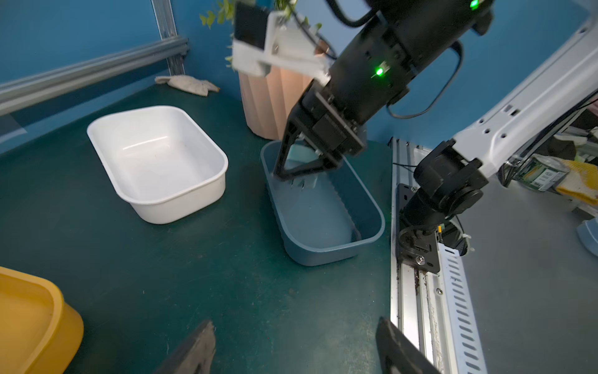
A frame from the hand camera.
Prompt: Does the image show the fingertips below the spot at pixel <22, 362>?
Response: No.

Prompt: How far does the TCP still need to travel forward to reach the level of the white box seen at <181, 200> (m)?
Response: About 0.209 meters.

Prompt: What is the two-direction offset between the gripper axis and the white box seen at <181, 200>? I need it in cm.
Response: Left by 16.7 centimeters and down by 5.4 centimeters.

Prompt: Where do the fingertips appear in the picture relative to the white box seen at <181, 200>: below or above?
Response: Below.

